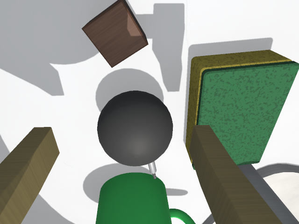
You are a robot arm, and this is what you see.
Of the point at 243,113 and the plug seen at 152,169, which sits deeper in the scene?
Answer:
the plug seen at 152,169
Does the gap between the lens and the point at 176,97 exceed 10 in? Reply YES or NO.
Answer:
NO
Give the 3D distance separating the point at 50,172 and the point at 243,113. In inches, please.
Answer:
8.0 in
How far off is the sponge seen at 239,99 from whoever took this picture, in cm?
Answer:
13.0 cm
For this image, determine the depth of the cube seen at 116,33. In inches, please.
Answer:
4.1 in
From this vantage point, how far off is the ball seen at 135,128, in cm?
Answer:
11.3 cm
